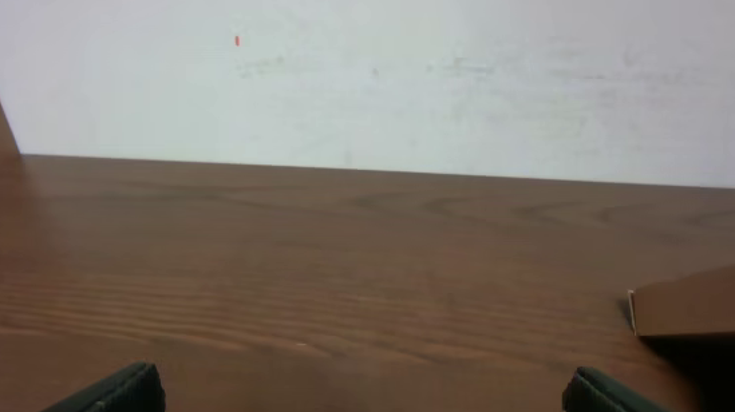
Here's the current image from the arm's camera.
### The cardboard at pixel (719, 305), left or right of the fingertips, and how much? Tell me briefly.
Should be 8.4 inches to the right.

### How far forward, along the gripper's axis, is the cardboard at pixel (719, 305) from the tips of the jaws? Tell me briefly.
5.6 inches from the fingertips.

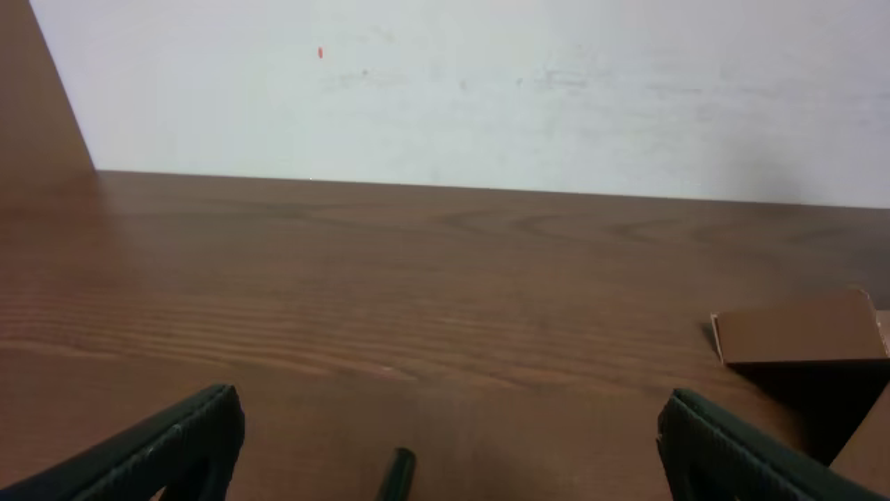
### The cardboard at pixel (804, 345), left or right of the fingertips, and how much? Tell me briefly.
Should be 8.6 inches to the right.

### How far forward, along the gripper's axis, is the cardboard at pixel (804, 345) from the tips of the jaws? Tell me briefly.
5.9 inches from the fingertips.

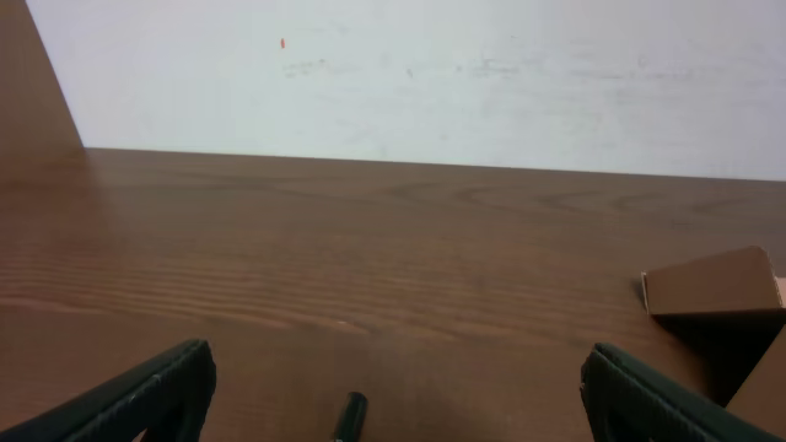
### The cardboard at pixel (721, 287), left or right of the fingertips, and how much? Tell me briefly.
Should be 8.4 inches to the right.

### How far forward, along the gripper's axis, is the cardboard at pixel (721, 287) from the tips of the jaws? Tell me briefly.
5.7 inches from the fingertips.

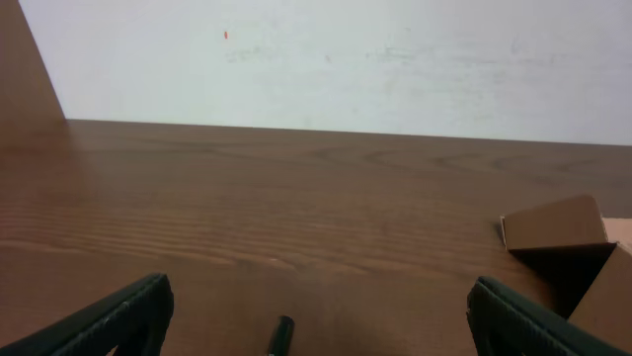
### The cardboard at pixel (560, 226), left or right of the fingertips, and how much? Tell me briefly.
Should be 8.4 inches to the right.

### How far forward, along the gripper's axis, is the cardboard at pixel (560, 226) from the tips of the jaws? Tell me briefly.
6.5 inches from the fingertips.

